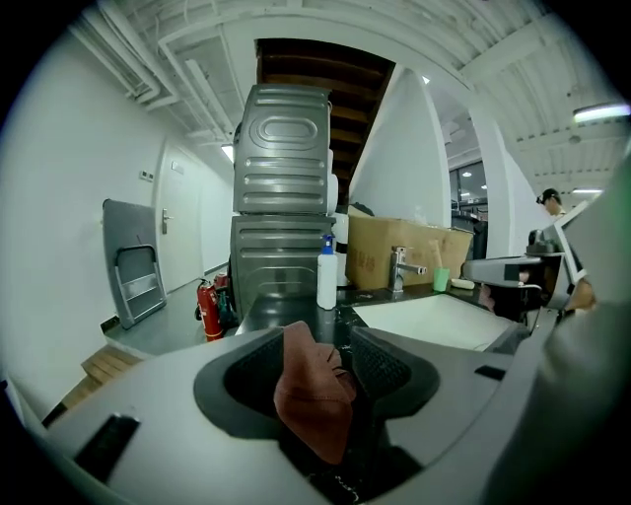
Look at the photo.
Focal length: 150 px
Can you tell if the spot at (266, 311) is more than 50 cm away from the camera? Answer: no
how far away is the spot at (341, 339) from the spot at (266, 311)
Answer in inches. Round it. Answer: ~8 in
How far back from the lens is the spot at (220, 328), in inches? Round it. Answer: 36 in.
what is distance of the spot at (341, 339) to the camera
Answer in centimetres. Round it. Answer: Looks like 27 cm.
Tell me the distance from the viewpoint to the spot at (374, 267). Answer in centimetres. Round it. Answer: 70 cm, roughly.
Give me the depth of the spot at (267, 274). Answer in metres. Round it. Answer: The depth is 0.74 m.
